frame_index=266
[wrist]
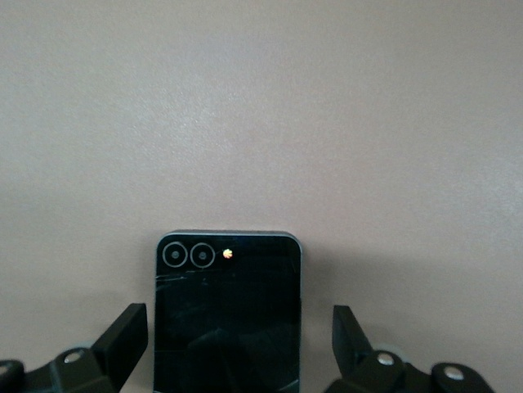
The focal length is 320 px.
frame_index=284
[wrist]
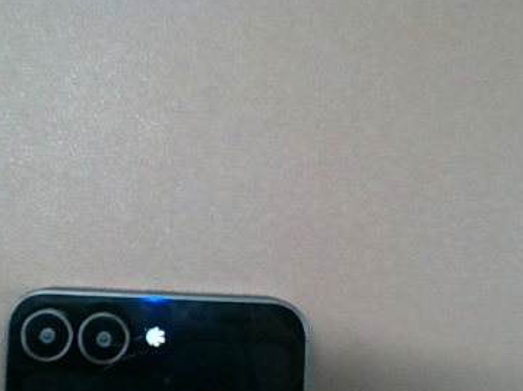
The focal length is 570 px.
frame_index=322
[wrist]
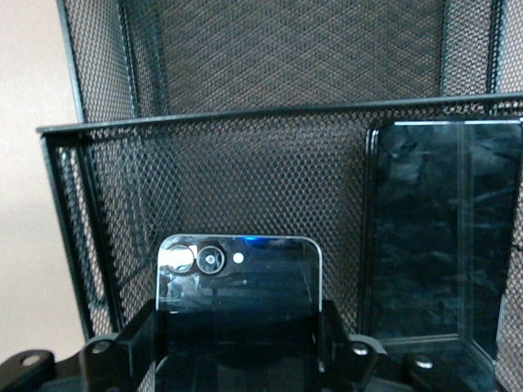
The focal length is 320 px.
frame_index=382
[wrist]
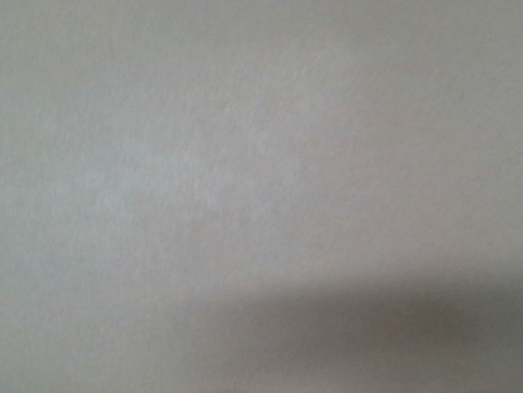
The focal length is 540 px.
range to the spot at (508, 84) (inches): 7.8
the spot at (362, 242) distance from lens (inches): 7.8
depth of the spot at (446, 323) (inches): 7.6
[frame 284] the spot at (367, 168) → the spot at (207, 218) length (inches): 1.8
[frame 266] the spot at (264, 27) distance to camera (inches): 6.8
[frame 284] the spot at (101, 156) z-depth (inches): 5.9
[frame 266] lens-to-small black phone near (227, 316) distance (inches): 6.0
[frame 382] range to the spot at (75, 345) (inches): 8.2
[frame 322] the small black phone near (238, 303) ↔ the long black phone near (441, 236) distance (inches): 4.0
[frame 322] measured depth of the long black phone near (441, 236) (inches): 5.9
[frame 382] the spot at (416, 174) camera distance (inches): 7.8
